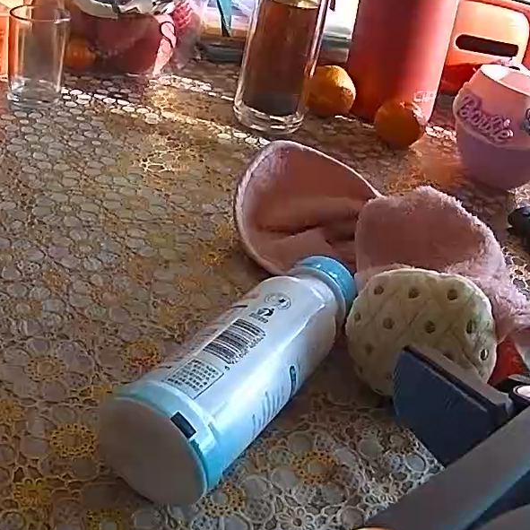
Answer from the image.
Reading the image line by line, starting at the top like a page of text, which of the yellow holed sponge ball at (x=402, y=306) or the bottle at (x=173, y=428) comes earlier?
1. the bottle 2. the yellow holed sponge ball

2. the yellow holed sponge ball

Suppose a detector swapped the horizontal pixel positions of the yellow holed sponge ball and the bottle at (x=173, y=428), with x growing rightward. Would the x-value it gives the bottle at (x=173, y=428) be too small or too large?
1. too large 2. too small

1. too large

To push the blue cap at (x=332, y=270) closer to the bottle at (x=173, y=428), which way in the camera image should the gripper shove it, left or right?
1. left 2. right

1. left

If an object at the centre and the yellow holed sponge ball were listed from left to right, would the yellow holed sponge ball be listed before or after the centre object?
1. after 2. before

1. after

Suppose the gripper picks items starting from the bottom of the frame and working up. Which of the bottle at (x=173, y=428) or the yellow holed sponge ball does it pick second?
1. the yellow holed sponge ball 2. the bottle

1. the yellow holed sponge ball

